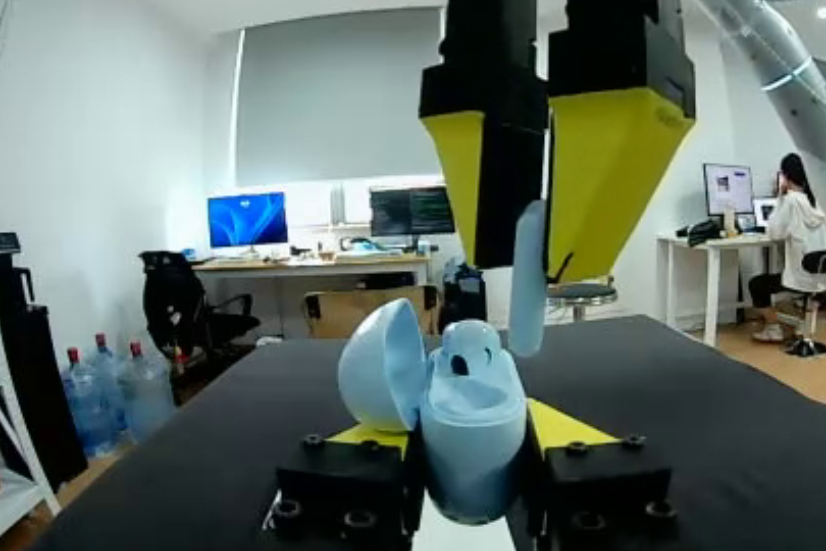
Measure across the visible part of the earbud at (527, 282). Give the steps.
True span ≈ 3.2 cm
Edge pixels: (527, 207), (527, 356)
Span in pixels = 356 − 207 = 149 px
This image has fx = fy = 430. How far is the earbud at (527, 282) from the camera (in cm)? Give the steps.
Depth = focal length × true span / span in pixels = 430 × 3.2 / 149 = 9.2 cm
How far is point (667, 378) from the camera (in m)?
0.44
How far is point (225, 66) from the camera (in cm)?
264.3
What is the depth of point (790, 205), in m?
1.97
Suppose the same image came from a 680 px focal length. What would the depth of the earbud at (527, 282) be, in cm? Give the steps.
Depth = focal length × true span / span in pixels = 680 × 3.2 / 149 = 14.6 cm
